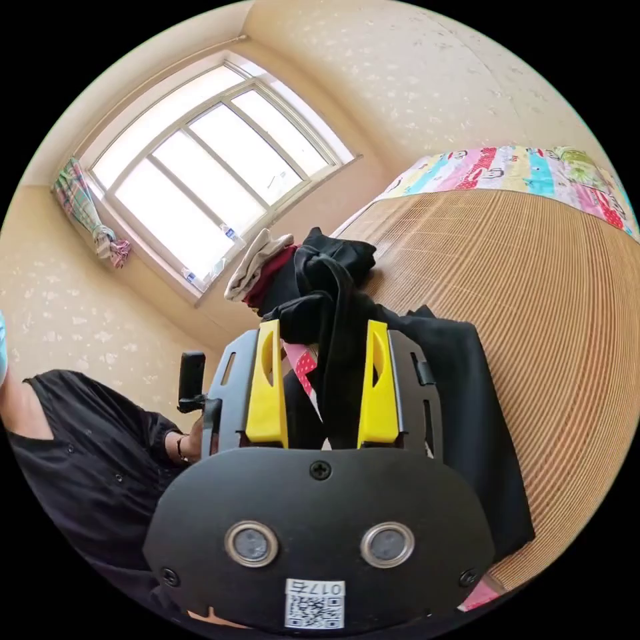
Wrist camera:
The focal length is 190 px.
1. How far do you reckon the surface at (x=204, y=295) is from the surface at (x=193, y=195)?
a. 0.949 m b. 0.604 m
a
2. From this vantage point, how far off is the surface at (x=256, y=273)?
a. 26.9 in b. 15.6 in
a
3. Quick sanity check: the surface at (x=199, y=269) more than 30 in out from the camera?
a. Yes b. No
a
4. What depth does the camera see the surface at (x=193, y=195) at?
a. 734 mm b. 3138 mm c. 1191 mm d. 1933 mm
c
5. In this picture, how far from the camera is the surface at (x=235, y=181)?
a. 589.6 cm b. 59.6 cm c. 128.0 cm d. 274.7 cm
c
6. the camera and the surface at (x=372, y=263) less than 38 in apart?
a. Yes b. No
a
